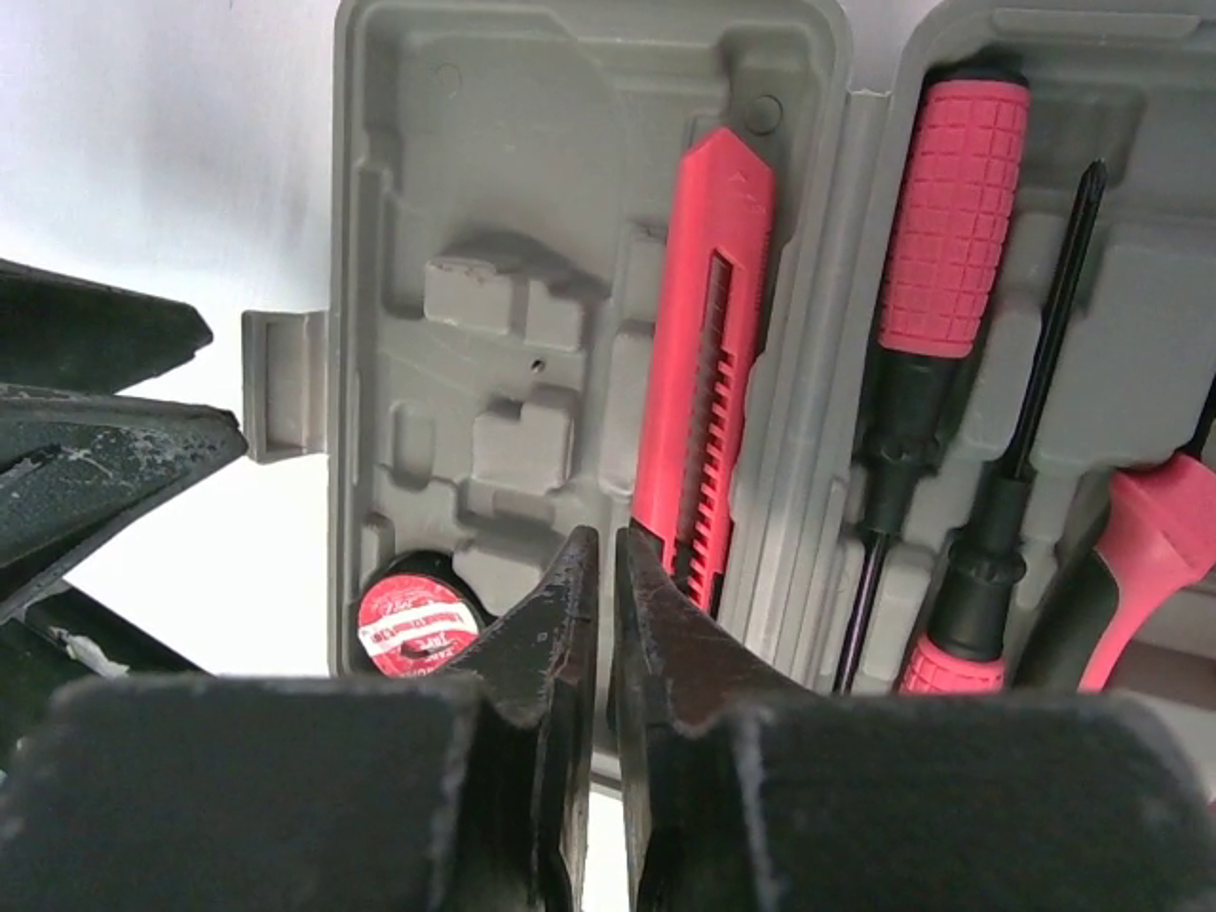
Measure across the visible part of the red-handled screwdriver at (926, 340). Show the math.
Real span ≈ 13.1 cm
Edges: (860, 662), (983, 69)
Span in the image = √((983 - 860)² + (662 - 69)²) = 606 px
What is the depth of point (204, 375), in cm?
24.5
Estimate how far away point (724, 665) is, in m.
0.081
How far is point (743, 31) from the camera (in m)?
0.153
